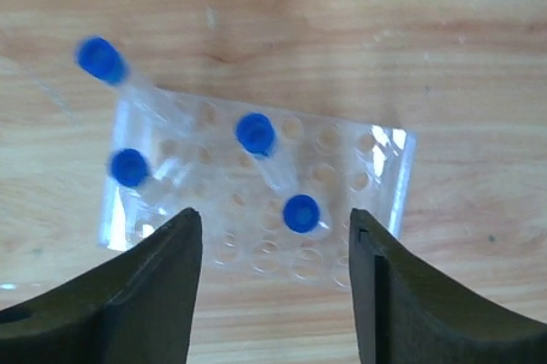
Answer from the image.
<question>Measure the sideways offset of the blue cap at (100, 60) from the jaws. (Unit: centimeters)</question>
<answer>6.2 cm left</answer>
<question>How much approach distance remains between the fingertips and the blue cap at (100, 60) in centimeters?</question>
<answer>5.8 cm</answer>
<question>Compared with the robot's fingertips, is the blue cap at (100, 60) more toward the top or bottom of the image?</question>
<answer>top</answer>
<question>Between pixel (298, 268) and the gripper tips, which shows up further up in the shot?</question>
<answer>the gripper tips</answer>
